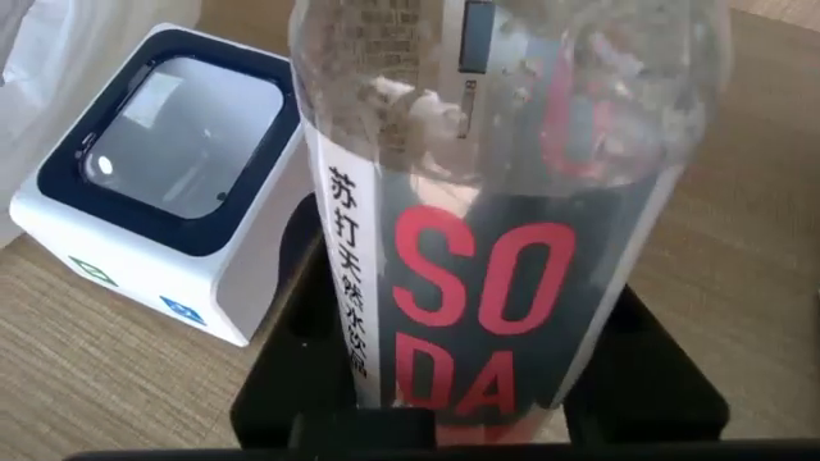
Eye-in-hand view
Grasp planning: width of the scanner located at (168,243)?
About 3.7 inches.
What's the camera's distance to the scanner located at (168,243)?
It's 5.6 inches away.
